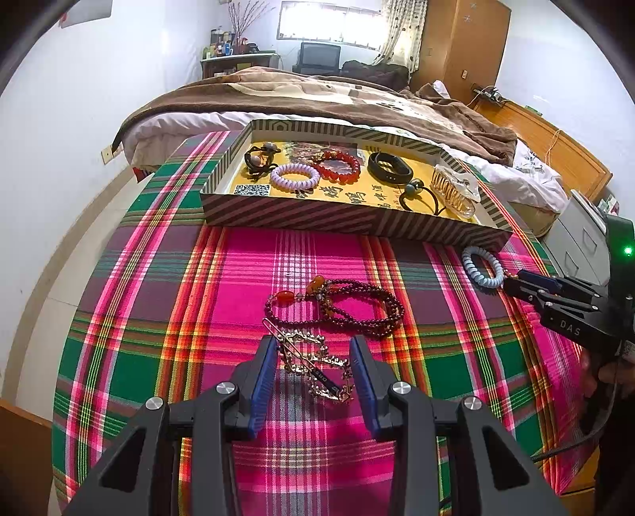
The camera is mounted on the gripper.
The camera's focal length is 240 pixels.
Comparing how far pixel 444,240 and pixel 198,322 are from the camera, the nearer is pixel 198,322.
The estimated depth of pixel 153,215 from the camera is 20.7 centimetres.
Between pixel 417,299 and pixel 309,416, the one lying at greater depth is pixel 417,299.
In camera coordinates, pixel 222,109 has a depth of 56.1 centimetres.
